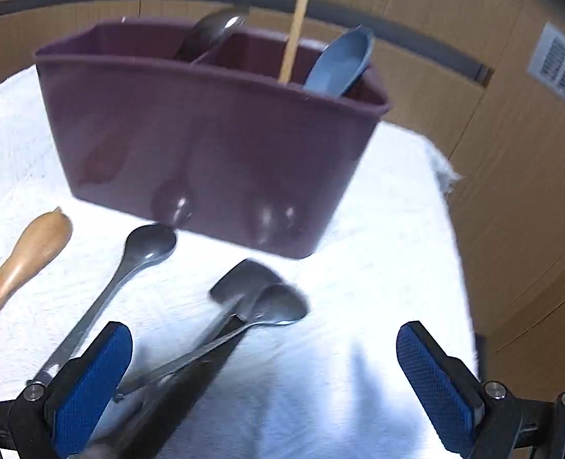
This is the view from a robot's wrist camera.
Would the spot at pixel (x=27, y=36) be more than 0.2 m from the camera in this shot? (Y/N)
Y

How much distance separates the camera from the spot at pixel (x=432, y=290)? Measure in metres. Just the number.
0.199

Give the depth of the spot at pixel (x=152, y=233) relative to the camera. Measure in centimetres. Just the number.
17.8

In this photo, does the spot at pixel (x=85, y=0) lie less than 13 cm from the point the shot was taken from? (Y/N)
N

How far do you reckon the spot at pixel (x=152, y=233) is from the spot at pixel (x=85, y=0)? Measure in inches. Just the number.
15.7

